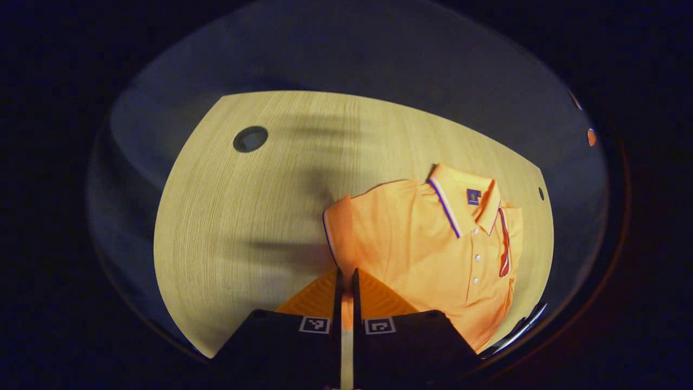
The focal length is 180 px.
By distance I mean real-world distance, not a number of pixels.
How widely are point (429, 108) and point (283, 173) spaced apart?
325mm

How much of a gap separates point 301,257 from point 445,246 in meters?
0.185

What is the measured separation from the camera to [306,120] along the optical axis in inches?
9.84

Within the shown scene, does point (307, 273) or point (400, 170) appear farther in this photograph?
point (400, 170)

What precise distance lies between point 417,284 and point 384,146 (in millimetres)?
224

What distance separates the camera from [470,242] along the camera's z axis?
20.4cm

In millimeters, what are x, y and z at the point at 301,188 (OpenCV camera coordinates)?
(-55, -14, 207)

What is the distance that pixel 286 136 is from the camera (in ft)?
0.766

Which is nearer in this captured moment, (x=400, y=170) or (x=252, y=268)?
(x=252, y=268)

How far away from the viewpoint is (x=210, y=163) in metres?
0.202

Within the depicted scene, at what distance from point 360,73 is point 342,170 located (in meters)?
0.209

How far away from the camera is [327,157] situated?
0.228 metres

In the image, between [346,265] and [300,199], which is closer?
[346,265]

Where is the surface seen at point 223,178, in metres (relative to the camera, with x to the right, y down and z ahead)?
(-0.171, -0.032, 0.196)

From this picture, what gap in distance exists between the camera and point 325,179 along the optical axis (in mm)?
215

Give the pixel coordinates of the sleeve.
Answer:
[340,227]

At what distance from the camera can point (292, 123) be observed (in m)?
0.244

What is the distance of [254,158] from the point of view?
0.214 metres
